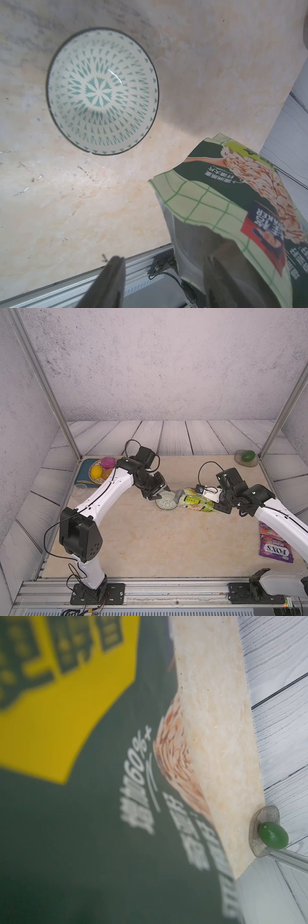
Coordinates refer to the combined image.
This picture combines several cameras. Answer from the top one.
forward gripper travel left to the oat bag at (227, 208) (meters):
0.044
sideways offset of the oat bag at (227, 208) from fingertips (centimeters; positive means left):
-5.4
